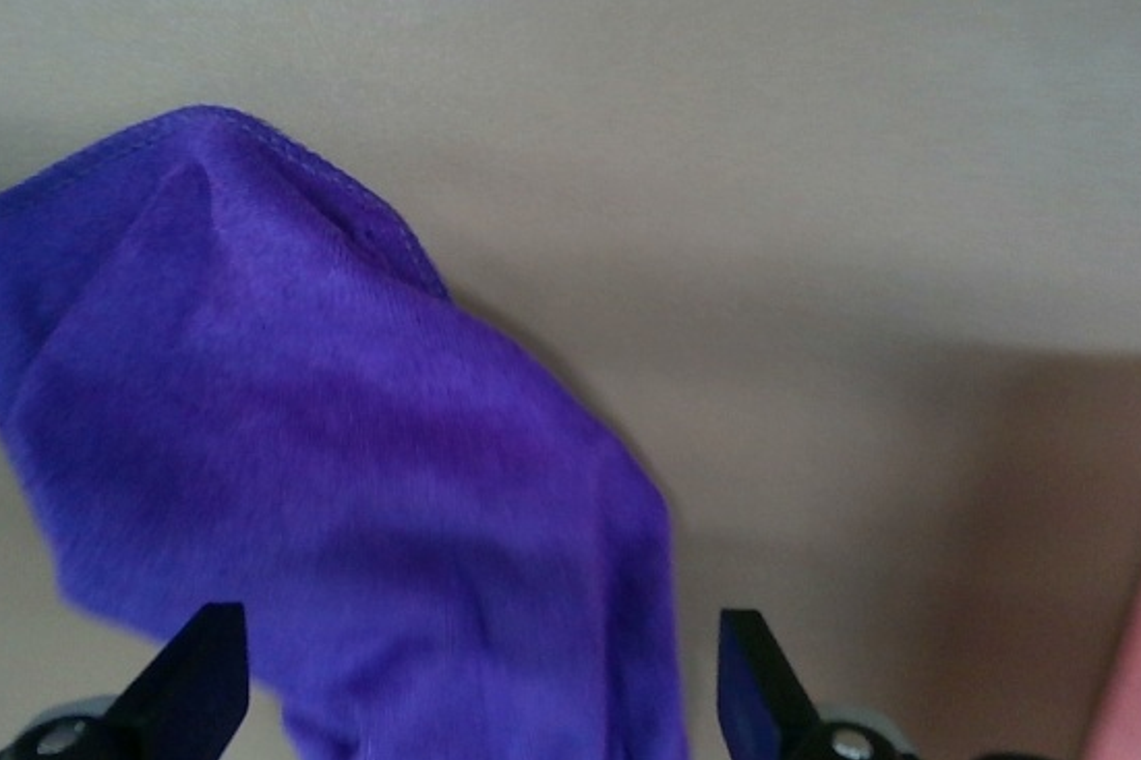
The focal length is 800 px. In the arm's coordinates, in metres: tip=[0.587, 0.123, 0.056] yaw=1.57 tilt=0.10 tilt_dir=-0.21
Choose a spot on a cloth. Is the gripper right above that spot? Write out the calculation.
Cloth: pixel (245, 400)
Where the gripper would land: (503, 527)
Gap right in the image ≈ -0.065 m
Gap up in the image ≈ 0.034 m
Image right, in the arm's axes = (cos(yaw), sin(yaw)) = (cos(1.57), sin(1.57)) = (0.001, 1.000)
Image up, in the arm's axes = (-sin(yaw), cos(yaw)) = (-1.000, 0.001)
Move = gap right × image right + gap up × image up = -0.065 × (0.001, 1.000) + 0.034 × (-1.000, 0.001) = (-0.034, -0.065) m
New position = tip + move = (0.587, 0.123) + (-0.034, -0.065) = (0.553, 0.058) m
Distance to move = √((-0.034)² + (-0.065)²) = 0.073 m
Lined up (within 0.02 m)? 0.073 ≥ 0.02, so no
